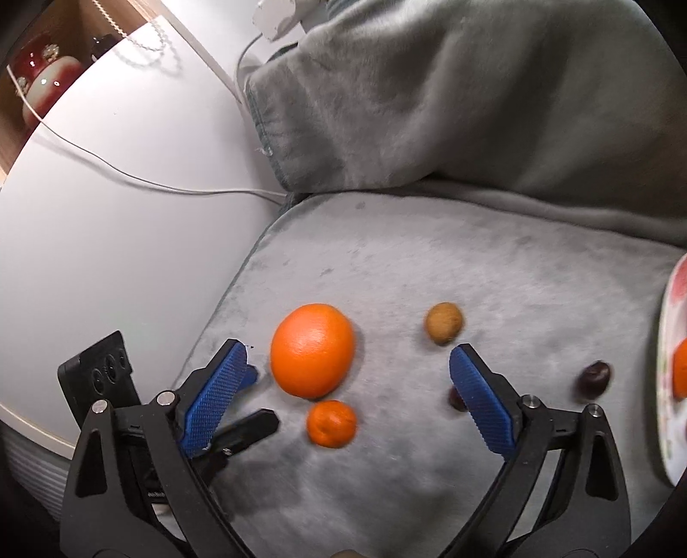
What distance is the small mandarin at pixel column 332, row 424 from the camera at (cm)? 15.7 centimeters
